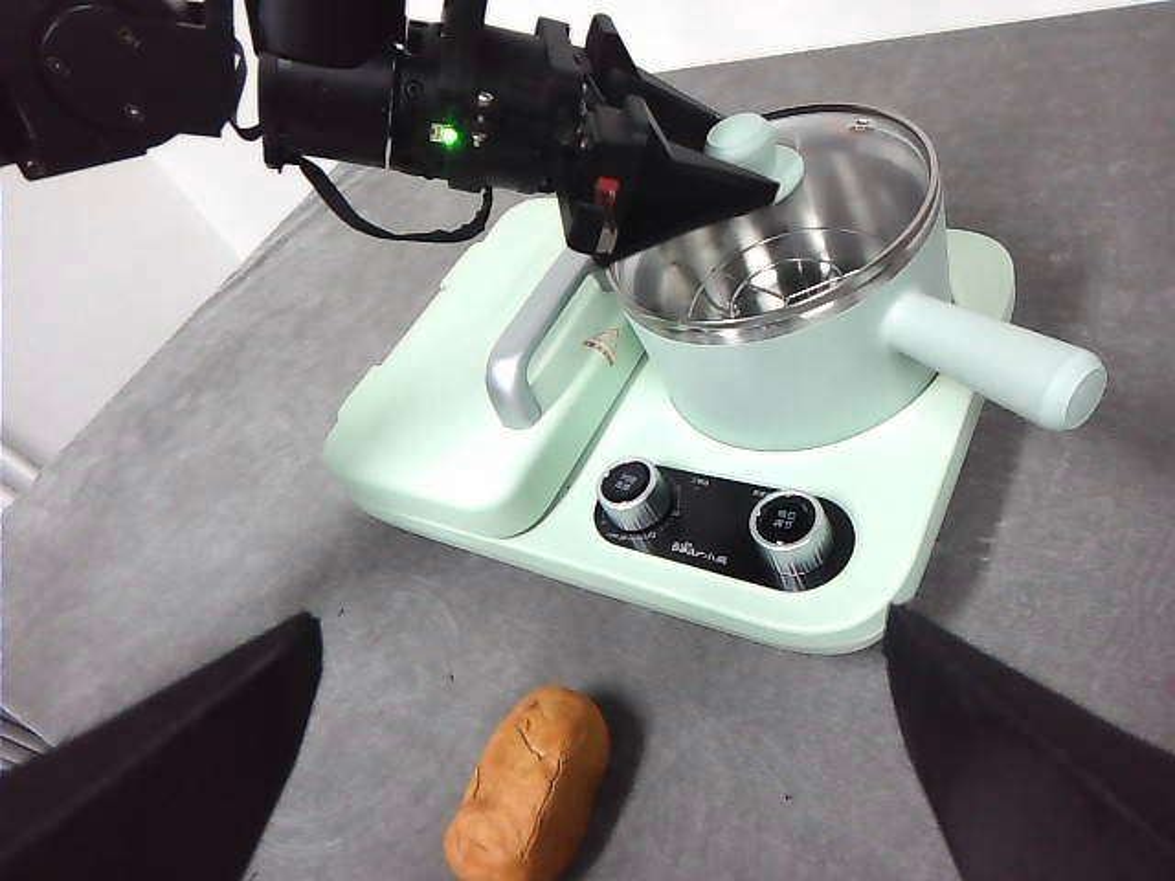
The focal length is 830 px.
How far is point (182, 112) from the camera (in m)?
0.308
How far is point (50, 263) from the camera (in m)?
1.427
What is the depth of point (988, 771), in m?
0.094
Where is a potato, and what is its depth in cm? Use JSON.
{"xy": [529, 784], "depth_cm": 35.9}
